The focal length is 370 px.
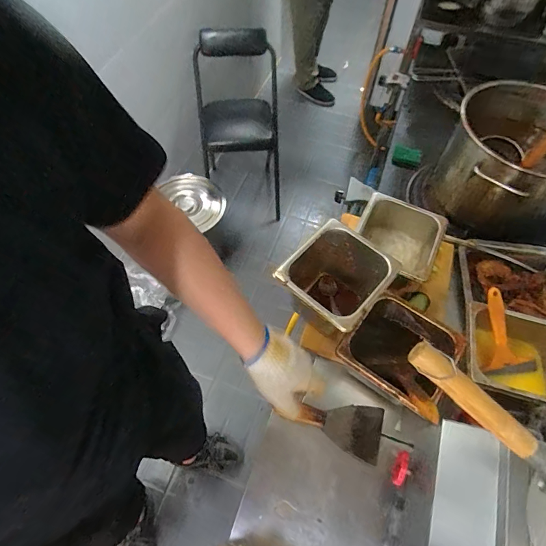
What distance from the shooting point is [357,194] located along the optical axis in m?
1.049

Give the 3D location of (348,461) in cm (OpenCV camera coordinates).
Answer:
(12.8, 31.9, 63.3)

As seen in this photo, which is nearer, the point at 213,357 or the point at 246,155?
the point at 213,357

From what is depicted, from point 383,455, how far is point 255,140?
1.162 meters

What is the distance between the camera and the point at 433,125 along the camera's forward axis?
1.202 metres

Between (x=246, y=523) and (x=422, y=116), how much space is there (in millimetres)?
1229

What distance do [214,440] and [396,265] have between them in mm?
961

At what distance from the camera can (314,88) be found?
7.058ft

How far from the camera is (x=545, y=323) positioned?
63.1cm

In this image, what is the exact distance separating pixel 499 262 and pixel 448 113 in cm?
59.9

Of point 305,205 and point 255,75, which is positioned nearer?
point 255,75

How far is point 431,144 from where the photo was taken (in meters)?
1.224

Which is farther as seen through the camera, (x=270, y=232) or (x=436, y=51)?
(x=270, y=232)

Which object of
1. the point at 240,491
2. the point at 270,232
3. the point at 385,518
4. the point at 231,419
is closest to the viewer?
the point at 385,518

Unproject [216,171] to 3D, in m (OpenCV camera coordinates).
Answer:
(-0.280, -0.501, 1.840)

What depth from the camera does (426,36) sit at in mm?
1391

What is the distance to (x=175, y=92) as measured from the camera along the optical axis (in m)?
1.598

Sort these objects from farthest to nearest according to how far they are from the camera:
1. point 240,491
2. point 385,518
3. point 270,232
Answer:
point 270,232
point 240,491
point 385,518

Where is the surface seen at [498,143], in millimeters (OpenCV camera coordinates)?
(491, -281, 812)

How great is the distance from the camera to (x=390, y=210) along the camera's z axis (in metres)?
0.786

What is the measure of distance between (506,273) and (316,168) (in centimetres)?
134.0

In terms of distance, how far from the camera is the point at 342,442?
0.647 meters

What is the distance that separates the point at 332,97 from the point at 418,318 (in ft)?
6.181
